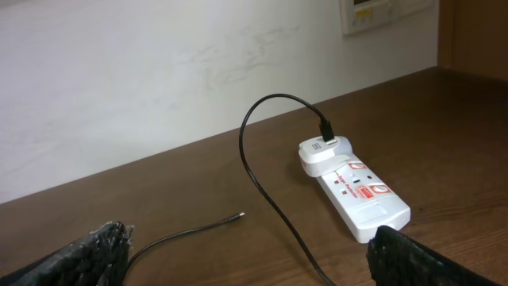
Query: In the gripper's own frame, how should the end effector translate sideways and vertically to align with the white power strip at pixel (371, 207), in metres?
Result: The alignment correction needed for the white power strip at pixel (371, 207) in the end effector's frame is 0.132 m right and 0.113 m down.
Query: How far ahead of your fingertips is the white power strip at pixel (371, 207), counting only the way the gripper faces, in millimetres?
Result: The gripper's remaining advance to be level with the white power strip at pixel (371, 207) is 159 mm.
